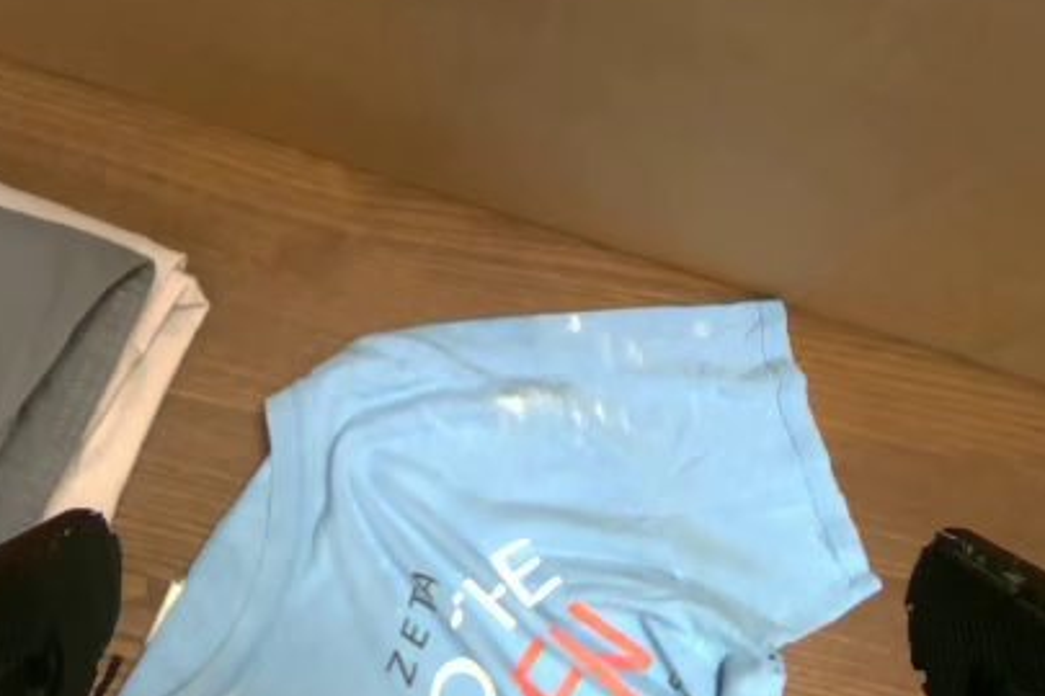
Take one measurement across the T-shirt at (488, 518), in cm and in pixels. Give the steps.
True span ≈ 35.2 cm
Edges: (220, 526), (844, 509)
Apparent span = sqrt((844 - 220)^2 + (526 - 509)^2) = 624 px
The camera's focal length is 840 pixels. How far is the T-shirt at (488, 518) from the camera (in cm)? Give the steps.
Distance from the camera = focal length * true span / apparent span = 840 * 35.2 / 624 = 47.4 cm
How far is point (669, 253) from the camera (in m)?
0.537
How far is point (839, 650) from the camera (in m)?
0.463
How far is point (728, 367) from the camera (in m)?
0.526
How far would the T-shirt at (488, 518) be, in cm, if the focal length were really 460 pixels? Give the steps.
Distance from the camera = focal length * true span / apparent span = 460 * 35.2 / 624 = 25.9 cm
